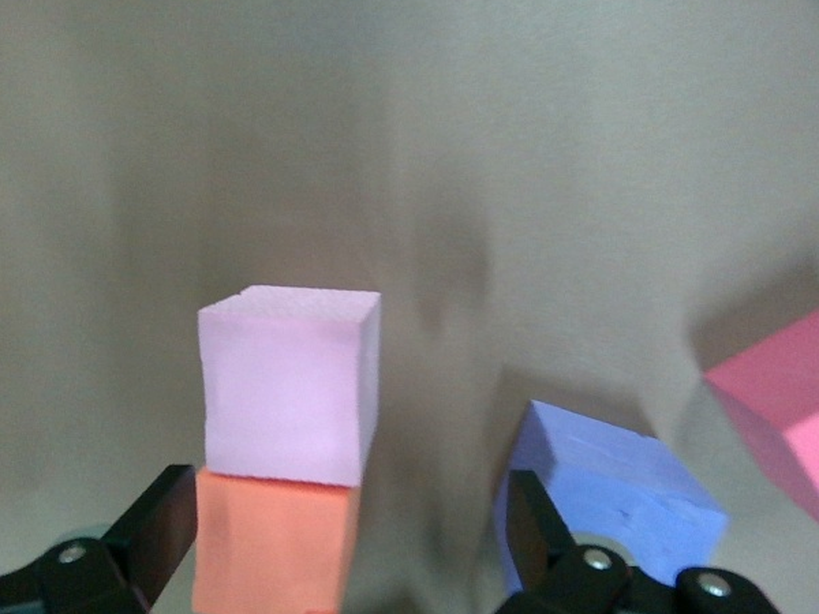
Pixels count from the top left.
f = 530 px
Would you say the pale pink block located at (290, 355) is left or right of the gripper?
left
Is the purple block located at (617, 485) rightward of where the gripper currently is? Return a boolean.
True
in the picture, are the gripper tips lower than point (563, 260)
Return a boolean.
True
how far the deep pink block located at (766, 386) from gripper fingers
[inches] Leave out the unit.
6.3
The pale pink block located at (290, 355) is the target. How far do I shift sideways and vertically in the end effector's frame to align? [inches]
left: 0.9 / up: 1.5
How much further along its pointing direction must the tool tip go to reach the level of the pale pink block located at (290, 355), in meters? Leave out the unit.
0.027
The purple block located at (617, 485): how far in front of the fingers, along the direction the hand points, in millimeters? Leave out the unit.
20
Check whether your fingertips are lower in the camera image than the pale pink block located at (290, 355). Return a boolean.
True
